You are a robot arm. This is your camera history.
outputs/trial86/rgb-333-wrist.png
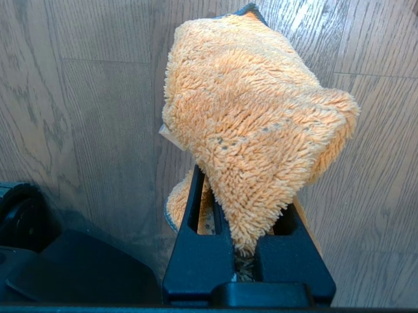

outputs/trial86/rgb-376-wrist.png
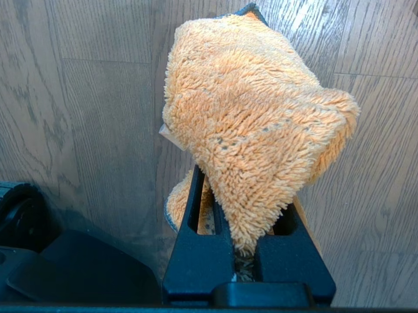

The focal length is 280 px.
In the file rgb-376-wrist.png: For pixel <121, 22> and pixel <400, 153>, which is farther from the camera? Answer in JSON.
{"estimate": "pixel <400, 153>"}
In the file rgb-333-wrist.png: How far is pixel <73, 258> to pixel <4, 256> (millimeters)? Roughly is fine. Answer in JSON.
{"estimate_mm": 88}
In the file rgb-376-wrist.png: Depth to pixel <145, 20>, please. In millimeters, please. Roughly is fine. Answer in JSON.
{"estimate_mm": 367}
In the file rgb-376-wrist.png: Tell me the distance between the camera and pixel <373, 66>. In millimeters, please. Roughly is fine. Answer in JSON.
{"estimate_mm": 376}
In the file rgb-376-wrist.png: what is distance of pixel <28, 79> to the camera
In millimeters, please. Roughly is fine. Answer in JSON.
{"estimate_mm": 404}
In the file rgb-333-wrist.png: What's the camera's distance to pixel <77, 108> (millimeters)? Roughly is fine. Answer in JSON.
{"estimate_mm": 418}
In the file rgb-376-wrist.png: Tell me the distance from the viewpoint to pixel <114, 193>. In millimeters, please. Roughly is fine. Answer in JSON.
{"estimate_mm": 473}
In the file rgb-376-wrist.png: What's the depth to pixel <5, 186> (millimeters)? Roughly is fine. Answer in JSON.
{"estimate_mm": 411}
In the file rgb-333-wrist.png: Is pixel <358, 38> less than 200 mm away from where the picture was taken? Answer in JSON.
{"estimate": false}
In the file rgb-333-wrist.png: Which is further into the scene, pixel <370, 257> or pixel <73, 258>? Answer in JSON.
{"estimate": "pixel <370, 257>"}
